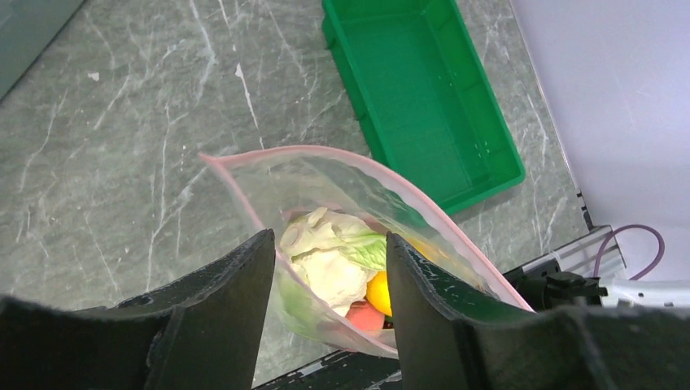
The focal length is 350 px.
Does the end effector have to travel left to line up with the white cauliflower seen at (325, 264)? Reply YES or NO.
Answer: YES
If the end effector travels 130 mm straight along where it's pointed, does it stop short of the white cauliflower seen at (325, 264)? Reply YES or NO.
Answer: NO
